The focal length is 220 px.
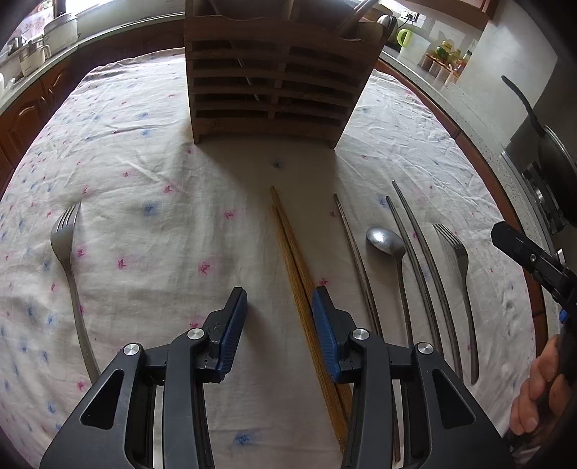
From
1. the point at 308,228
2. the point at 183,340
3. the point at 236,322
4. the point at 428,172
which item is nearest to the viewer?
the point at 183,340

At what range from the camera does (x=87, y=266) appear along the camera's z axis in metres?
0.11

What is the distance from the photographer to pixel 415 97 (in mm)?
389

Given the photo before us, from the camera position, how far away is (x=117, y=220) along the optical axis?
13.1cm

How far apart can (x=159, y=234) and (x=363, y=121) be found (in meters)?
0.28

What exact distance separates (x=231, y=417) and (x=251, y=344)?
0.155ft

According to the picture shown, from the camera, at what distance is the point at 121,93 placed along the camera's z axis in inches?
8.42

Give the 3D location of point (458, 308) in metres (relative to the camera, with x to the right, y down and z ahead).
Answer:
(0.168, 0.066, 0.147)

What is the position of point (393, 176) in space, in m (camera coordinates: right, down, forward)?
(0.124, -0.064, 0.209)

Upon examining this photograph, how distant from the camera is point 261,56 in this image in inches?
4.72

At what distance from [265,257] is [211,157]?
9.8 cm

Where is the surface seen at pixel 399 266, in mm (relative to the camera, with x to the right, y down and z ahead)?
(93, 22, 150)

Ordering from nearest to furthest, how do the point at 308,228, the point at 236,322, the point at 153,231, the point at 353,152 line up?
1. the point at 236,322
2. the point at 153,231
3. the point at 308,228
4. the point at 353,152

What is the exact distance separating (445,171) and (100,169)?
1.396ft

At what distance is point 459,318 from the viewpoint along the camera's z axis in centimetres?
14.3

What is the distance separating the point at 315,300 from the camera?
11.3 cm

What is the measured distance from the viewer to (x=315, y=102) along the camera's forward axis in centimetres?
16.6

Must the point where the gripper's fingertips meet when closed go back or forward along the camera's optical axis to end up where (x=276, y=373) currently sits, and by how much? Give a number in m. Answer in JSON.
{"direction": "back", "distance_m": 0.022}

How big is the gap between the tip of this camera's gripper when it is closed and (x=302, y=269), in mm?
23

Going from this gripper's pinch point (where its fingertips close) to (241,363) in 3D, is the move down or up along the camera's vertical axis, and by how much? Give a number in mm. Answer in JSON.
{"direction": "down", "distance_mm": 35}

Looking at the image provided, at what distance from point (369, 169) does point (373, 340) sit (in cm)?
18.0

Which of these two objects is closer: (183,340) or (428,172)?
(183,340)

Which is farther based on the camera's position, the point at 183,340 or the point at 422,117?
the point at 422,117

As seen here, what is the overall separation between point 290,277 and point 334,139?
14.7 centimetres

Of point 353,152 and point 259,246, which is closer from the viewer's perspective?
point 259,246

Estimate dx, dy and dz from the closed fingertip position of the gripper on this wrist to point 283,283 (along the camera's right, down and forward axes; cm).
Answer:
(0.4, -0.6, 0.4)

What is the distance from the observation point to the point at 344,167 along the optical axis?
199mm
